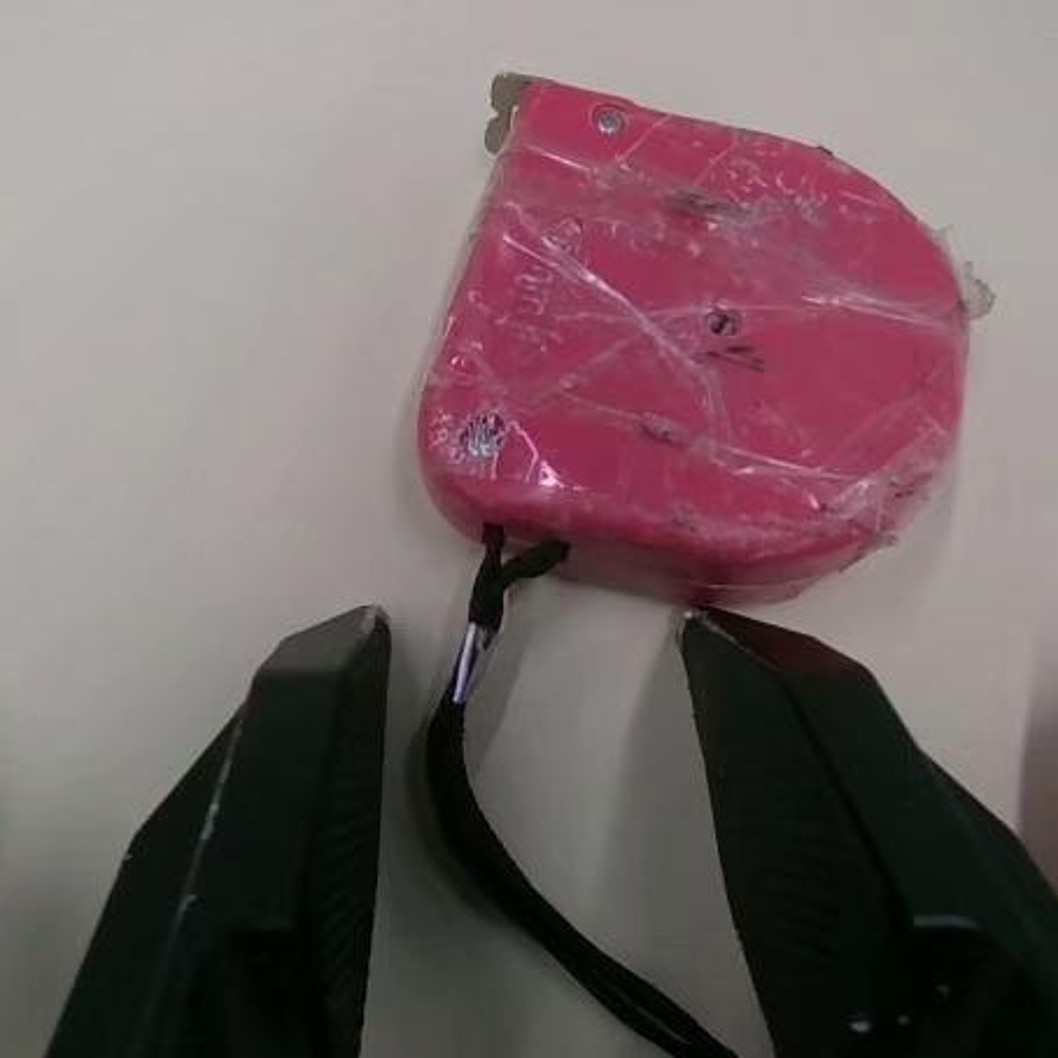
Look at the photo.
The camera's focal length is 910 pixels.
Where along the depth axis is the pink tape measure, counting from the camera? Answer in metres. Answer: Looks like 0.101 m.
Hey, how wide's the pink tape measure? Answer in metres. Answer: Around 0.059 m, I'd say.
